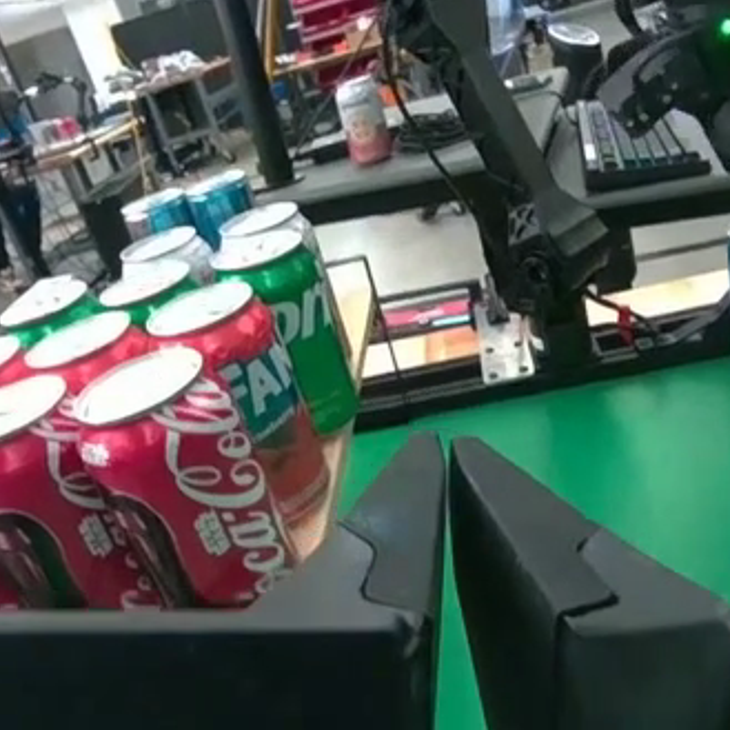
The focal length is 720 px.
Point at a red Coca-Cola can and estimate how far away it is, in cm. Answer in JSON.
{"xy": [167, 444], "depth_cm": 26.8}
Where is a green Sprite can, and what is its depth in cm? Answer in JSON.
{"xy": [271, 262], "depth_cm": 39.5}
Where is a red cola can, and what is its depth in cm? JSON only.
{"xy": [14, 478], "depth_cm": 28.4}
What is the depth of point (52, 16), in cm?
478.3
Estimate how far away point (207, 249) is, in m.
0.492
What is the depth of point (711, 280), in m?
0.786
